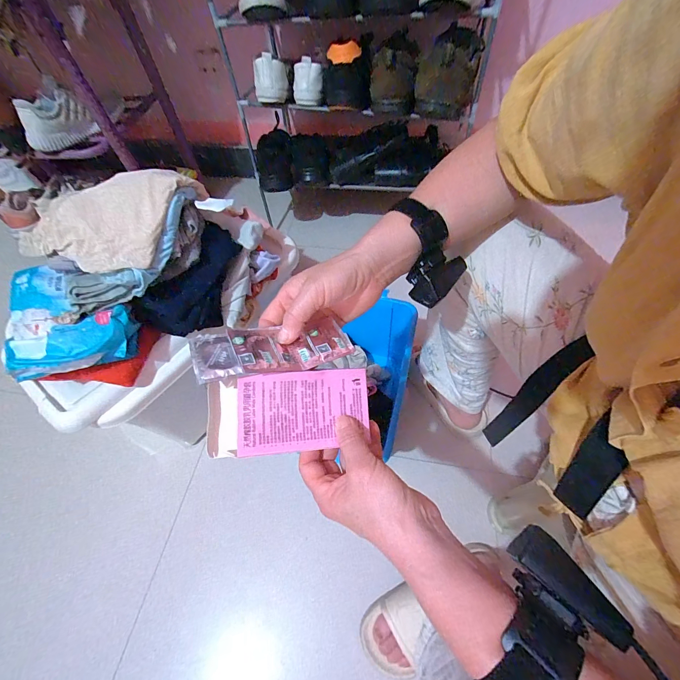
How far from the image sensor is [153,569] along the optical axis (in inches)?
23.71

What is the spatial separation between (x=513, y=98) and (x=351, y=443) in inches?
12.70

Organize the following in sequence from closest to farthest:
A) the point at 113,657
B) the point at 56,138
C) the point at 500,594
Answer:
1. the point at 500,594
2. the point at 113,657
3. the point at 56,138

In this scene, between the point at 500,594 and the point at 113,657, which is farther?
the point at 113,657

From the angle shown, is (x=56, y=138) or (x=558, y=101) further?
(x=56, y=138)

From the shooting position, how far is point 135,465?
0.706 metres

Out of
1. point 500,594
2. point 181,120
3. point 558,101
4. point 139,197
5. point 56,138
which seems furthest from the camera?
point 181,120

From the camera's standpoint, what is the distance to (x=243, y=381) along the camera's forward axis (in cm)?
28.2

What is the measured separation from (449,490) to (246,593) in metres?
0.418

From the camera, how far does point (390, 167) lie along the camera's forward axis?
2.838 feet

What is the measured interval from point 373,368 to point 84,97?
2.863 ft

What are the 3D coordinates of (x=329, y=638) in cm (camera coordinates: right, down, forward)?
(-1.8, 49.6, 54.6)

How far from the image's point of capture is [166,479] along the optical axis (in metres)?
0.684

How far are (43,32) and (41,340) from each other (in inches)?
24.14

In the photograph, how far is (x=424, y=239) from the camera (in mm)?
325

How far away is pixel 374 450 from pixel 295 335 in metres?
0.134

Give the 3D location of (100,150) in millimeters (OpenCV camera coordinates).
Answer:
(-584, -460, 798)

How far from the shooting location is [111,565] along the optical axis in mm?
612

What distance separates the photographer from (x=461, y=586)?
208 mm

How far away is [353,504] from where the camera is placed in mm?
249

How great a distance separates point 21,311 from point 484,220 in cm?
58.1

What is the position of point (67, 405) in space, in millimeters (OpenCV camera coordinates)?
(-378, 90, 454)

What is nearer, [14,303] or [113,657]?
[14,303]
